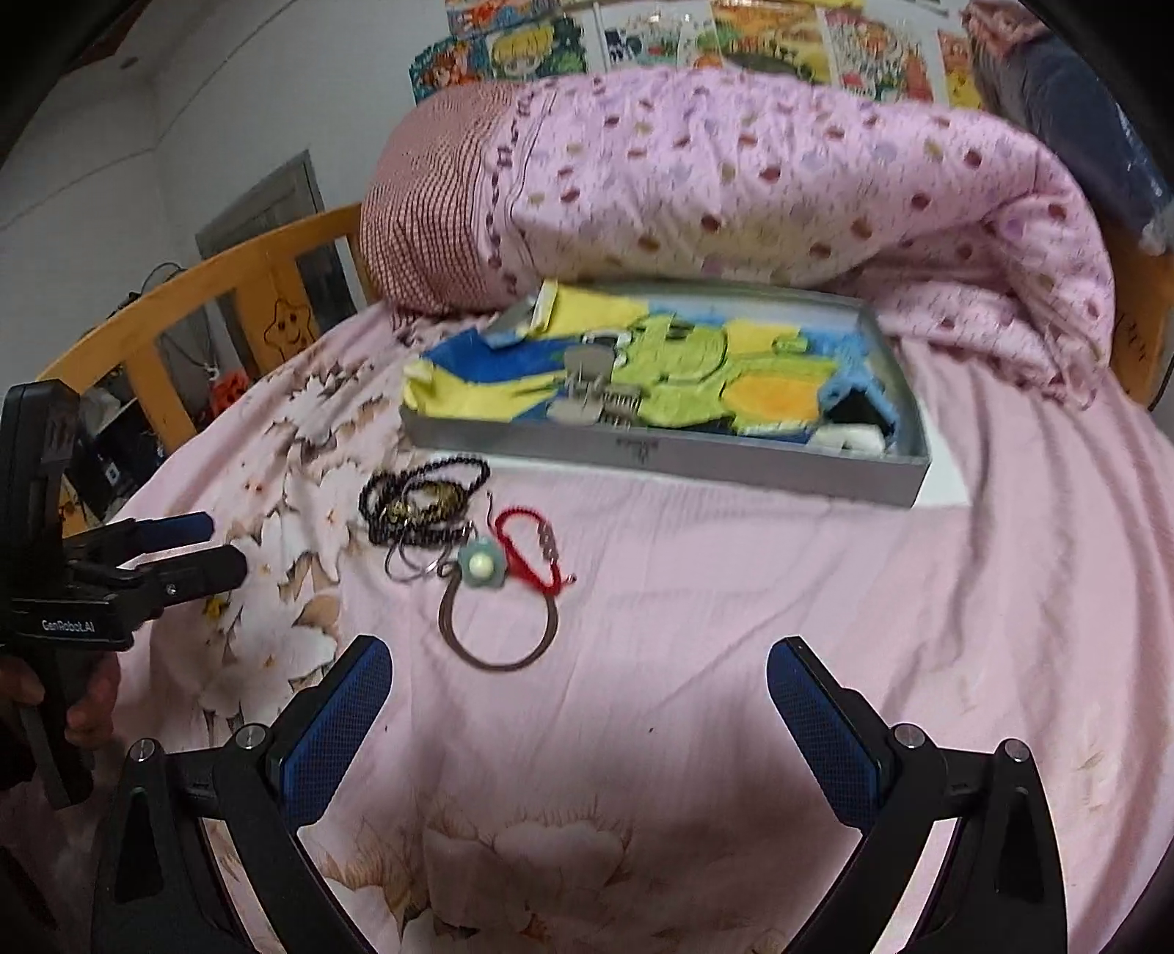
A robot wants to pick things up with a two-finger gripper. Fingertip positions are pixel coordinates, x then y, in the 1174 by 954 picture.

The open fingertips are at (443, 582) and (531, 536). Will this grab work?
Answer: Yes

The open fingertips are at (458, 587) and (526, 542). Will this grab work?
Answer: Yes

